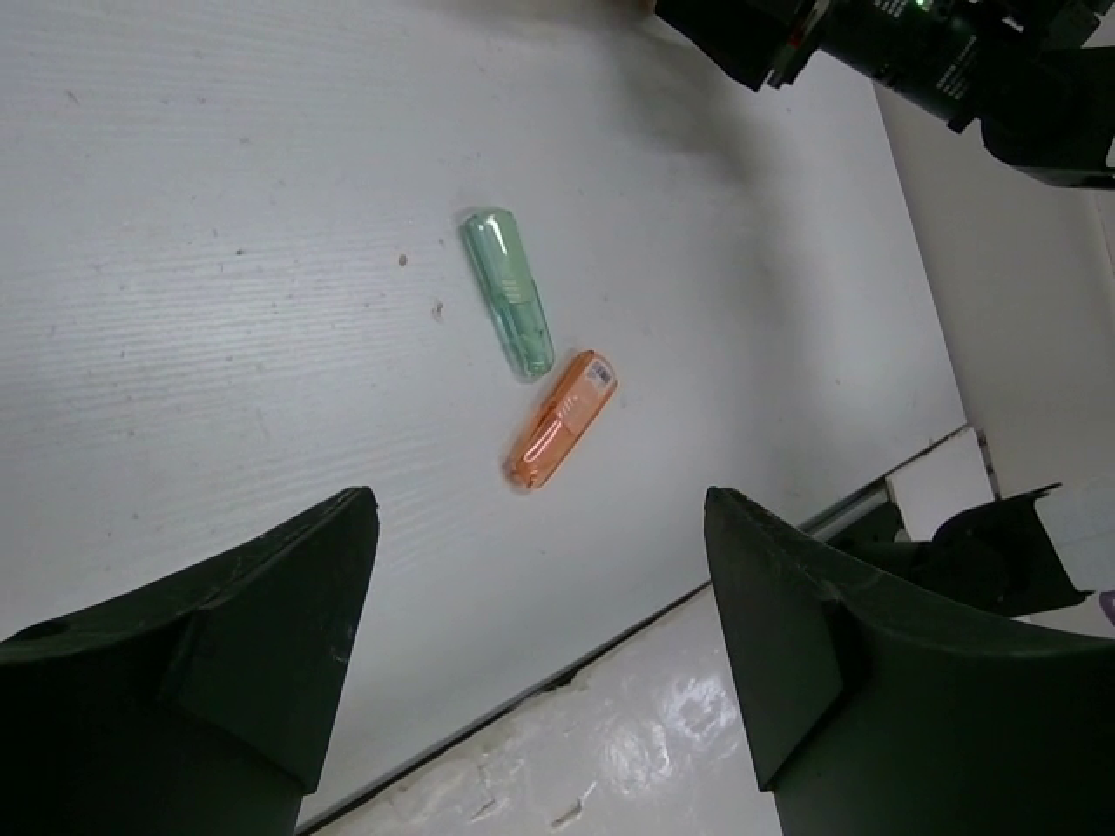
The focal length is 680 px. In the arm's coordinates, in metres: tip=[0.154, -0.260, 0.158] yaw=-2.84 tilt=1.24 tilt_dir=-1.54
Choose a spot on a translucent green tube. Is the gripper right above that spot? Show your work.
Translucent green tube: at (493, 242)
Where the gripper would land: (309, 548)
Error right in the picture ≈ 0.072 m
Error up in the picture ≈ 0.150 m
Picture right, in the arm's axes = (cos(yaw), sin(yaw)) = (cos(-2.84), sin(-2.84)) = (-0.955, -0.297)
Picture up, in the arm's axes = (-sin(yaw), cos(yaw)) = (0.297, -0.955)
Move = error right × picture right + error up × picture up = 0.072 × (-0.955, -0.297) + 0.150 × (0.297, -0.955) = (-0.024, -0.165) m
Target = tip + move = (0.154, -0.260) + (-0.024, -0.165) = (0.130, -0.425) m
Length of the move = √((-0.024)² + (-0.165)²) = 0.167 m
Lined up (within 0.02 m)? 0.167 ≥ 0.02, so no
